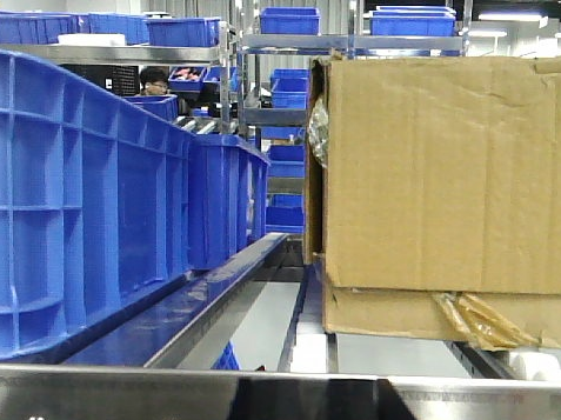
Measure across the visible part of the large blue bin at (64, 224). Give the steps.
Physical size ≈ 15.8 cm
Endpoints: (64, 70), (64, 340)
Apparent size = 340 − 70 = 270 px
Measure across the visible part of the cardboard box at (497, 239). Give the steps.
Physical size ≈ 19.0 cm
Endpoints: (497, 58), (497, 346)
Apparent size = 346 − 58 = 288 px
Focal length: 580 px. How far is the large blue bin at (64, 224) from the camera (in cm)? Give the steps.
Depth = focal length × physical size / apparent size = 580 × 15.8 / 270 = 33.9 cm
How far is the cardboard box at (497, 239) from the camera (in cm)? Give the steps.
Depth = focal length × physical size / apparent size = 580 × 19.0 / 288 = 38.3 cm
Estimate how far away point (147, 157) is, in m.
0.516
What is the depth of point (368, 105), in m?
0.394
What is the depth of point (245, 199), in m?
0.840
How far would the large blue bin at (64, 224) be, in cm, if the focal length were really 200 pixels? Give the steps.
Depth = focal length × physical size / apparent size = 200 × 15.8 / 270 = 11.7 cm
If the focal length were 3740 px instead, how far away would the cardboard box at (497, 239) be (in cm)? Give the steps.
Depth = focal length × physical size / apparent size = 3740 × 19.0 / 288 = 246.7 cm
